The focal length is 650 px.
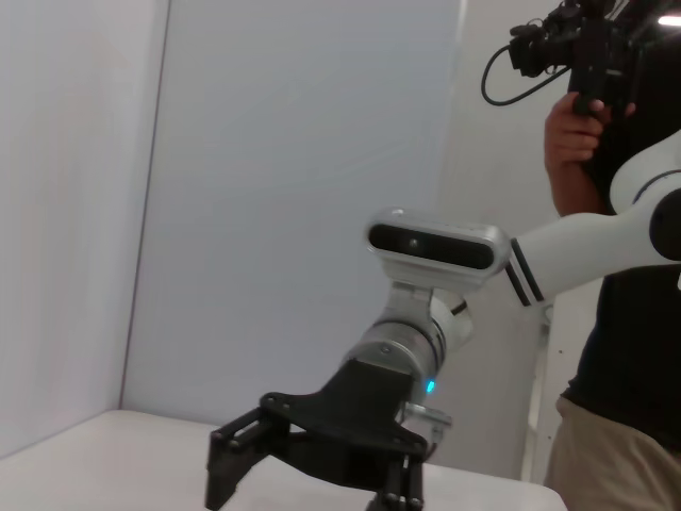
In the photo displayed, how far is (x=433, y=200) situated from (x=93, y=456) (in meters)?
0.49

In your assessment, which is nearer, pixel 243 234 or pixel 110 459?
pixel 110 459

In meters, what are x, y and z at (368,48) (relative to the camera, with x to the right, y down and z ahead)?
(0.044, -0.263, 0.812)

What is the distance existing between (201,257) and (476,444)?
1.09 m

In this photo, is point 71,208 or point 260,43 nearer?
point 71,208

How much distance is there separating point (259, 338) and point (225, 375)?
0.221ft

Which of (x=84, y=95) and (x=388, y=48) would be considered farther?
(x=388, y=48)

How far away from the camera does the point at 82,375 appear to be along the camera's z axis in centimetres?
76.6

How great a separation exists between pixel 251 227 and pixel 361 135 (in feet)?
0.60

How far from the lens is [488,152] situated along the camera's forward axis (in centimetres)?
161.7

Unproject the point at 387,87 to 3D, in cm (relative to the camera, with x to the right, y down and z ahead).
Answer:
(6.8, -21.3, 81.0)

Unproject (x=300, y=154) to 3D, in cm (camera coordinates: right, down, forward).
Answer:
(-4.2, -13.2, 82.6)

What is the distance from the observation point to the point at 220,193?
0.84 m

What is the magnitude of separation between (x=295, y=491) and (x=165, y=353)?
11.21 inches

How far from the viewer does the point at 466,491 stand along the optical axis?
69.5cm

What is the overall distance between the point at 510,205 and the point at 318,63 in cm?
92.4

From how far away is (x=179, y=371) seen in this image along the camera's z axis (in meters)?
0.85

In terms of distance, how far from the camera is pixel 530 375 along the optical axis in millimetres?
1645

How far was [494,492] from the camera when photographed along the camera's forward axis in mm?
705

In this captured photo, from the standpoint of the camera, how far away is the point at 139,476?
2.138ft

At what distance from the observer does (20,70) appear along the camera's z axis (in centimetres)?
58.8
